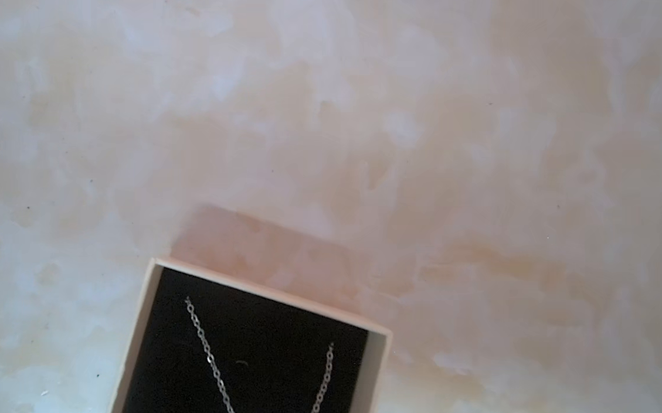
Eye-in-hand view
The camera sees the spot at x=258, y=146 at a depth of 16.6cm.
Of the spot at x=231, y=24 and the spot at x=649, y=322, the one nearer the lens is the spot at x=231, y=24.
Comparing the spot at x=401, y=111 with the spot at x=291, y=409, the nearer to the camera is the spot at x=291, y=409.
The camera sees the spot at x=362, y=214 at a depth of 17.3cm.
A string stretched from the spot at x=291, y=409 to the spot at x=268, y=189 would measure 8.4cm.
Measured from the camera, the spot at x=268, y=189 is 16.5cm away.
